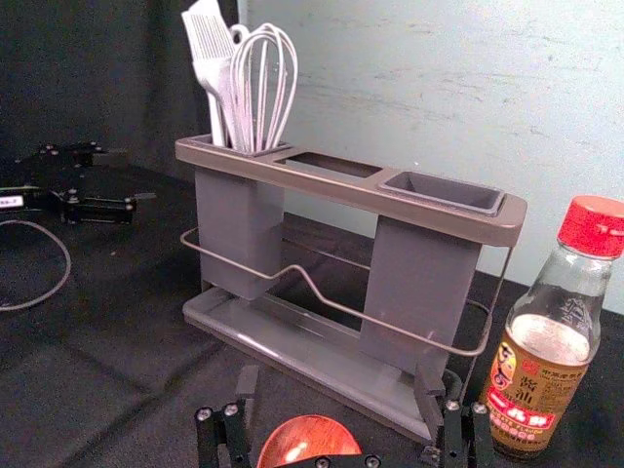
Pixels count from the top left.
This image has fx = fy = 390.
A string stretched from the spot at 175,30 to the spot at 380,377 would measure 795 millimetres.
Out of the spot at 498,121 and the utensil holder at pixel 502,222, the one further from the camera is the spot at 498,121.
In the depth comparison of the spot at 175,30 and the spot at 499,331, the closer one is the spot at 499,331.
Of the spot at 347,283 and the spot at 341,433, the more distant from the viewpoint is the spot at 347,283.
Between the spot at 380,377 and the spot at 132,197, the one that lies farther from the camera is the spot at 132,197.
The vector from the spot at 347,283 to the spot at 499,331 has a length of 162 millimetres.
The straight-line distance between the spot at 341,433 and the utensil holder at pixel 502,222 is 150 millimetres.
